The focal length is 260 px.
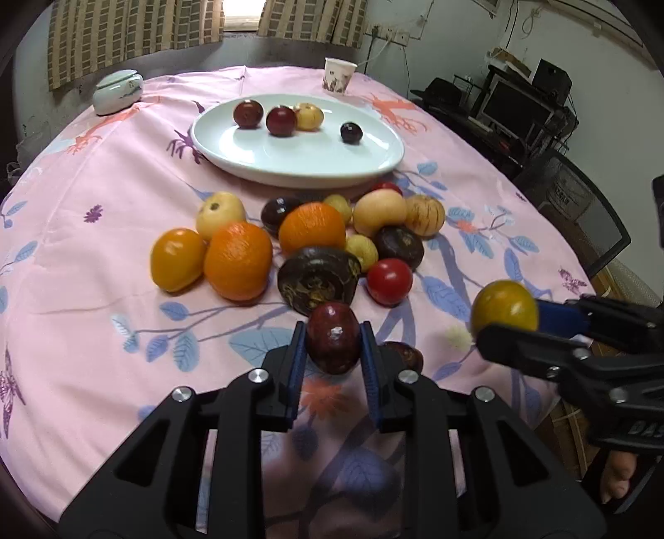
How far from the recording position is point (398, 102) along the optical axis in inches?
19.43

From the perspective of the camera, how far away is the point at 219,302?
5.84 inches

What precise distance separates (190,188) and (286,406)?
0.209 meters

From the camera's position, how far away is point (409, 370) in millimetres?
79

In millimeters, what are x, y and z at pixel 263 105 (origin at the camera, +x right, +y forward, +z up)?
(-102, 321, 236)

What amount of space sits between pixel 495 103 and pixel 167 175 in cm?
167.7

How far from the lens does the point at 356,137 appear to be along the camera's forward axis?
0.300m

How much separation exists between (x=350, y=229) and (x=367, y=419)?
0.484 ft

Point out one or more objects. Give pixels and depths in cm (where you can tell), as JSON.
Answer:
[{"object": "dark red plum", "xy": [333, 343], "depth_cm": 10.1}, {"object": "white plate", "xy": [257, 159]}]

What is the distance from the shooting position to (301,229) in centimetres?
15.3

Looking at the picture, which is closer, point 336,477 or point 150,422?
point 150,422

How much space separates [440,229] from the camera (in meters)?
0.216

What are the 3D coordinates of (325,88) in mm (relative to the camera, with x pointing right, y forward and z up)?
(-13, 469, 387)

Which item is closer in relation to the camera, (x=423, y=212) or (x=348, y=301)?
(x=348, y=301)

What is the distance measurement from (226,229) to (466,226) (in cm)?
23.8

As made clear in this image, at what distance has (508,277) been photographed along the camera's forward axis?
213 mm

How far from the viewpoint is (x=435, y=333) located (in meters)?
0.163

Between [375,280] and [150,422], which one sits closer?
[150,422]
